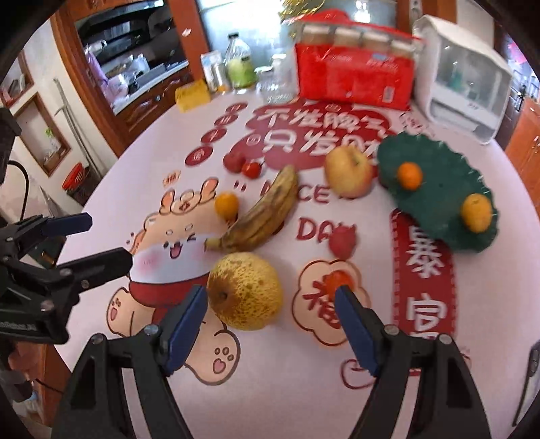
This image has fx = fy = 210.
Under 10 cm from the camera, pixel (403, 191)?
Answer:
No.
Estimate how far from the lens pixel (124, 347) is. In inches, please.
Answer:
About 2.3 in.
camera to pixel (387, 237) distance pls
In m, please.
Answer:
Its depth is about 0.219 m.
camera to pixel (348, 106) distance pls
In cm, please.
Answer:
39.6 cm or so.
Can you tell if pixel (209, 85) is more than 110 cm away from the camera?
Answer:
No.
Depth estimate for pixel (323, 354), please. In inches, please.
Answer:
Approximately 6.6 in.
